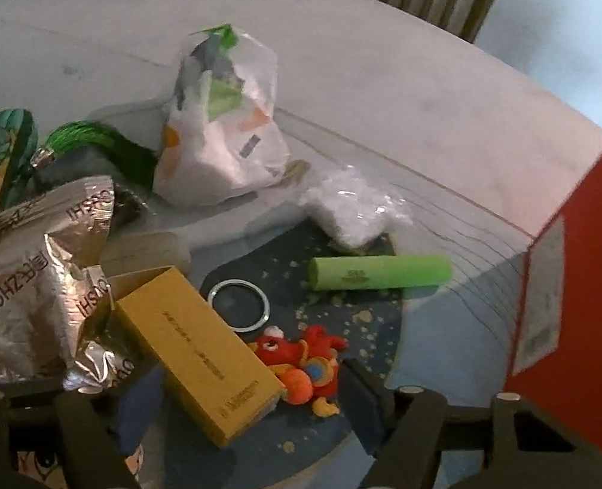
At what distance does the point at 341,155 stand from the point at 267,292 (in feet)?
0.360

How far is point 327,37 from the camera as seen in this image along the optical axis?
36.6 cm

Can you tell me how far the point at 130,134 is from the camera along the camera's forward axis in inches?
9.77

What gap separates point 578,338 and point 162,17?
379mm

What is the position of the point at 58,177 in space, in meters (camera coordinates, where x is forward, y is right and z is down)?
(0.190, -0.114, -0.033)

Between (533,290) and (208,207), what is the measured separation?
0.595 feet

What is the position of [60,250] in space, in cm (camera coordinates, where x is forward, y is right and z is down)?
(14.6, -8.6, 0.2)

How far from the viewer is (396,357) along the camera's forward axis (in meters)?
0.200

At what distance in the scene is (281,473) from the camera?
0.159 meters

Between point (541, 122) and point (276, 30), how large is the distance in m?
0.255

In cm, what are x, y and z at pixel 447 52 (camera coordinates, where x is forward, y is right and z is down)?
(40.4, 14.9, -19.1)

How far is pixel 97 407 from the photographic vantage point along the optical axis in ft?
0.278

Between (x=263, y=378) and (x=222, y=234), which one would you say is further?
(x=222, y=234)

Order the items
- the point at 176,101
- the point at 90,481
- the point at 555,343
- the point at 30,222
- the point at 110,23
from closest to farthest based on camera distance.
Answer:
the point at 90,481 → the point at 30,222 → the point at 555,343 → the point at 176,101 → the point at 110,23

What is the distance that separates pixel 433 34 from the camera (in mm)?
424

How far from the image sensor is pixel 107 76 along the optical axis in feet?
0.914

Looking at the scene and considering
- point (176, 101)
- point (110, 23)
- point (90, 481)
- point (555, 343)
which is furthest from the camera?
point (110, 23)

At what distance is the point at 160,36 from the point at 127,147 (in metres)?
0.162

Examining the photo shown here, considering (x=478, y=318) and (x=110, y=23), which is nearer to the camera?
(x=478, y=318)

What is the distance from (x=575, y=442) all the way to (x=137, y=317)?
150mm

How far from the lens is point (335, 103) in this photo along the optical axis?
306mm

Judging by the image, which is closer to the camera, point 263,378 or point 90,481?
point 90,481

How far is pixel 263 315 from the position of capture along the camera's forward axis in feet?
0.643
